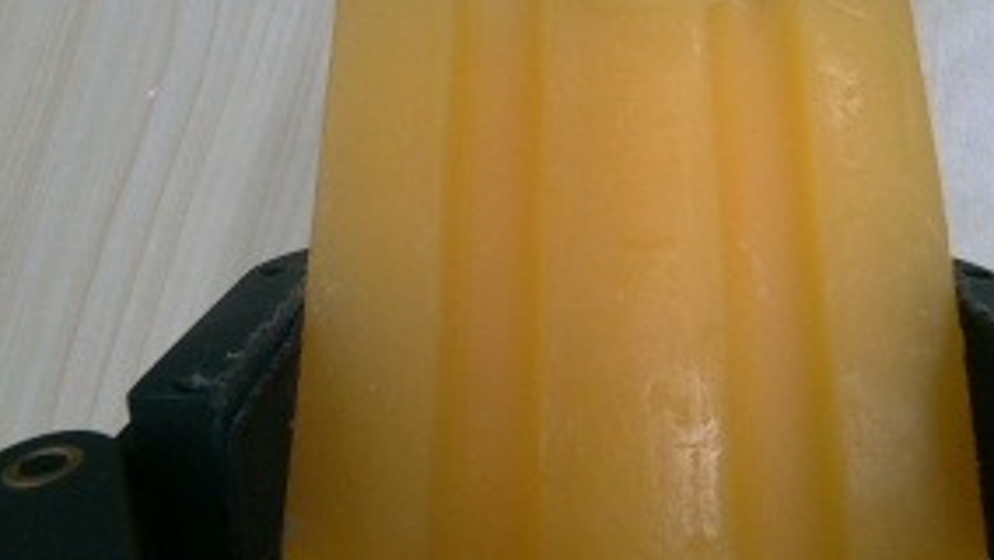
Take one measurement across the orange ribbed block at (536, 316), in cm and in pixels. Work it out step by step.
Physical size ≈ 6.6 cm
Opposite edges: (306, 316), (953, 316)
Size in pixels = 953 − 306 = 647 px
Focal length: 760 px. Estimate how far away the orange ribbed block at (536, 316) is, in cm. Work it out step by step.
Distance = focal length × physical size ÷ size in pixels = 760 × 6.6 ÷ 647 = 7.8 cm
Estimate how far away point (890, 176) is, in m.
0.08
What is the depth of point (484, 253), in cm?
7.8
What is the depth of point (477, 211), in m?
0.08
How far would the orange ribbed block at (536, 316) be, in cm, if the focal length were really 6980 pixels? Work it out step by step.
Distance = focal length × physical size ÷ size in pixels = 6980 × 6.6 ÷ 647 = 71.2 cm
